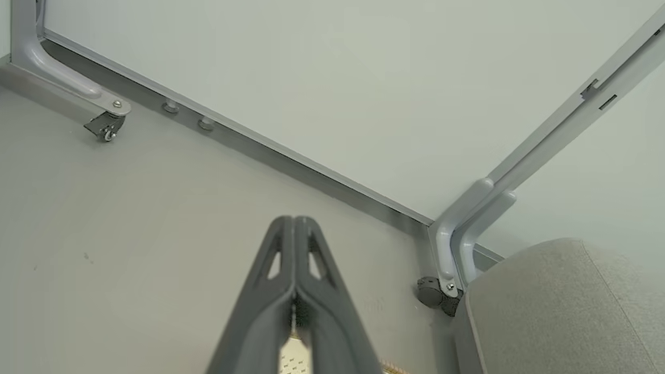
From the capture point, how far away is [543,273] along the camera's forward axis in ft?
2.164

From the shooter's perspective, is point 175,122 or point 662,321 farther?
point 175,122

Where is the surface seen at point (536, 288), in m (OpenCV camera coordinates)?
(0.319, 0.160, 0.651)

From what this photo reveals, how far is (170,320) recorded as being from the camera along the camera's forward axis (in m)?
0.543

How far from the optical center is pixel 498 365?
62.7 centimetres

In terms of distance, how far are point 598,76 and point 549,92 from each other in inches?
3.29

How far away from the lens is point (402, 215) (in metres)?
1.073

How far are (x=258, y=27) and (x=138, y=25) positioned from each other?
0.229m

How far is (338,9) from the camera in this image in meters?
0.699

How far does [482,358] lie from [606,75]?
552mm

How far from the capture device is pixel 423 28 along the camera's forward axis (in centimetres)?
71.8

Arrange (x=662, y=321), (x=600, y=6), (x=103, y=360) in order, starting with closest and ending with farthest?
(x=103, y=360) < (x=662, y=321) < (x=600, y=6)

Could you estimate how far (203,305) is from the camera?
588 mm

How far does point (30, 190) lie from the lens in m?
0.558

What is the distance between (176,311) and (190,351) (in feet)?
0.211

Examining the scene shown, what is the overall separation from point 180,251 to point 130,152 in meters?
0.237

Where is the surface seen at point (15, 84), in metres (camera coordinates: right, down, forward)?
(-0.600, -0.199, 0.681)

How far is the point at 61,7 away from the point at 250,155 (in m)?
0.471

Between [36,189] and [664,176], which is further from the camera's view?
[664,176]

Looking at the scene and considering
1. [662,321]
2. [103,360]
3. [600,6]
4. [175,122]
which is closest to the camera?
[103,360]

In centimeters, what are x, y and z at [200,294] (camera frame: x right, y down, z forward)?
(-20.8, 17.0, 59.6)

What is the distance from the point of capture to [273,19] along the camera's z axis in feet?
2.324

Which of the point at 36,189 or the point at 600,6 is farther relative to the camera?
the point at 600,6
